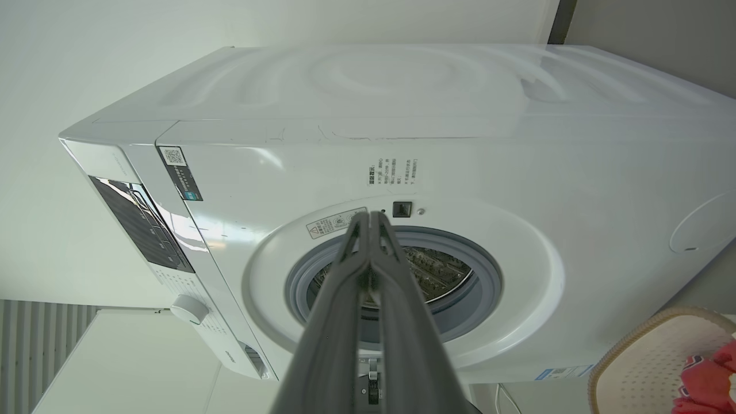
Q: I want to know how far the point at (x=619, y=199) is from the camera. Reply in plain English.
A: The point at (x=619, y=199) has a depth from the camera of 31.0 centimeters.
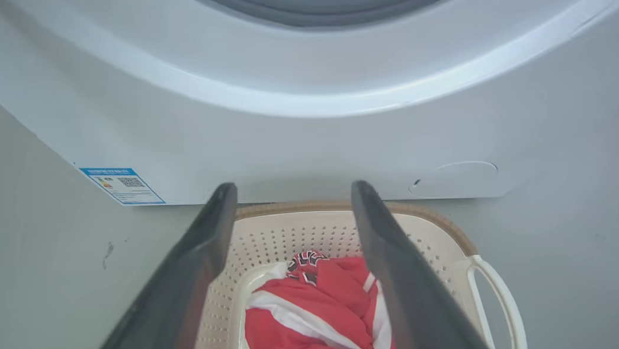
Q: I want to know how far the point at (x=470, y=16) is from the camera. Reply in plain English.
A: The point at (x=470, y=16) has a depth from the camera of 22.4 centimeters.
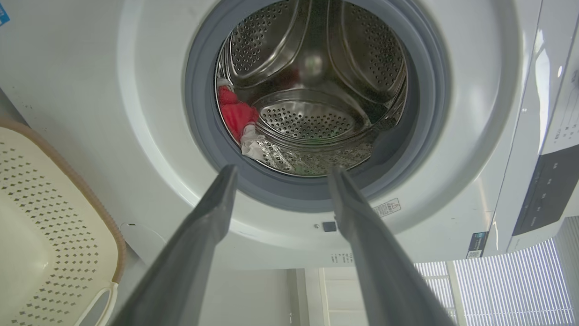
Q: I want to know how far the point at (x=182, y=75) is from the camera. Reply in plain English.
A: The point at (x=182, y=75) has a depth from the camera of 30.3 centimeters.
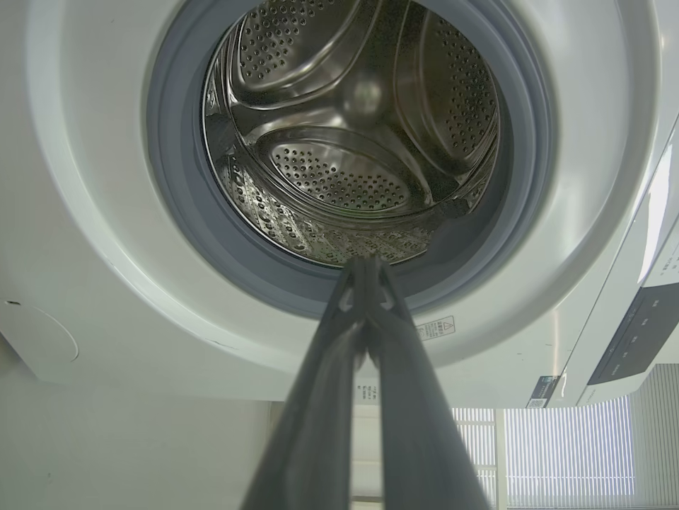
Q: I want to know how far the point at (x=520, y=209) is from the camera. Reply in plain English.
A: The point at (x=520, y=209) has a depth from the camera of 29.4 centimeters.
